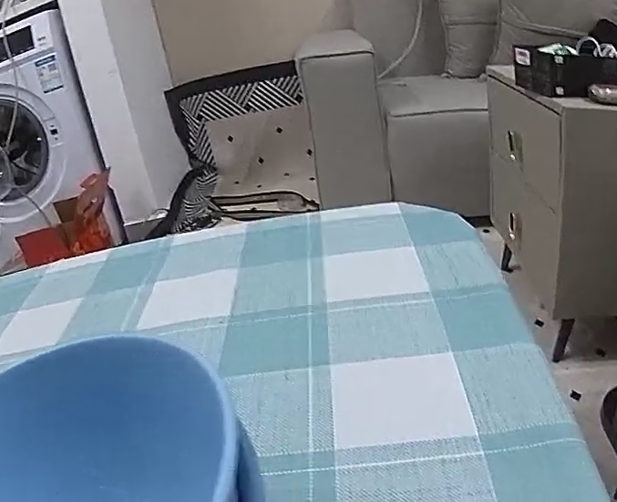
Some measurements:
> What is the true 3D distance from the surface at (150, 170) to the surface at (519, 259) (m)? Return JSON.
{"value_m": 1.16}
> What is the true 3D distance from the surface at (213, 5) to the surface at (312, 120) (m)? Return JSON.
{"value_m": 0.91}
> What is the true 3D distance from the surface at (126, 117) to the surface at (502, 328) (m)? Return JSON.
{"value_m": 1.52}
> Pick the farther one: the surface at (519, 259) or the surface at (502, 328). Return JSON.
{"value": "surface at (519, 259)"}
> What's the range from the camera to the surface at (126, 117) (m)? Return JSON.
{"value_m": 1.63}
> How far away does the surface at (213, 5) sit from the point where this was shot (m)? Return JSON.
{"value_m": 1.96}
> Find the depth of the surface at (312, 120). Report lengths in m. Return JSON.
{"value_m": 1.38}
